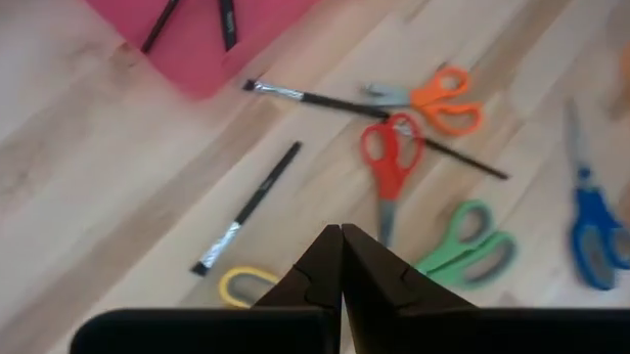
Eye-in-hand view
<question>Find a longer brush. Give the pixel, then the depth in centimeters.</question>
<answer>(374, 112), 30.0 cm</answer>
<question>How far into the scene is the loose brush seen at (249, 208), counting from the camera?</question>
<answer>26.8 cm</answer>
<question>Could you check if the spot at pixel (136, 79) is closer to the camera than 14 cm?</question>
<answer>no</answer>
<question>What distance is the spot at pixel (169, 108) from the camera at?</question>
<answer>26.5 cm</answer>
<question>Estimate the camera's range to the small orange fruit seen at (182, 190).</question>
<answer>not found</answer>
